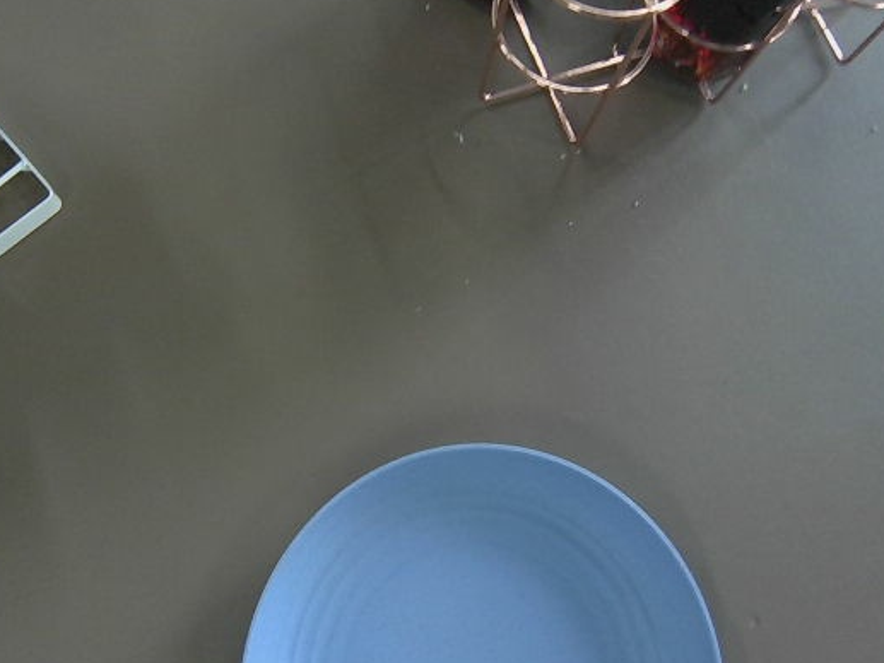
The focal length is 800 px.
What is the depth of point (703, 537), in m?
0.415
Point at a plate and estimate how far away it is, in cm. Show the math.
Location: (481, 614)
Edge pixels: (255, 612), (707, 612)
Apparent size = 707 - 255 = 452 px
Physical size ≈ 21.4 cm
Depth = focal length · physical size / apparent size = 800 · 21.4 / 452 = 37.9 cm
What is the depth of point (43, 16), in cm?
46.3
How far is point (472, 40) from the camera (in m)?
0.475
